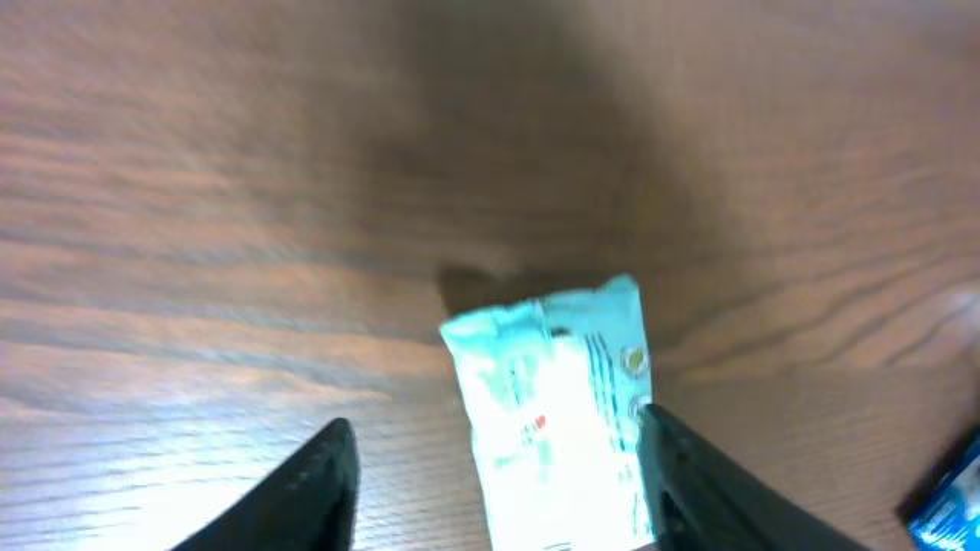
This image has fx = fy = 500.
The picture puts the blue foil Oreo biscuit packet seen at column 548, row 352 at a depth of 0.166 m.
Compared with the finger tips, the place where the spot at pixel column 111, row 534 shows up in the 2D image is lower.
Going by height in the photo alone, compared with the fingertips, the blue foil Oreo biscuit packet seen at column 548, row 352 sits higher.
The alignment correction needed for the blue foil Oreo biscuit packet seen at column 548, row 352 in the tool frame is 0.021 m right and 0.022 m down.
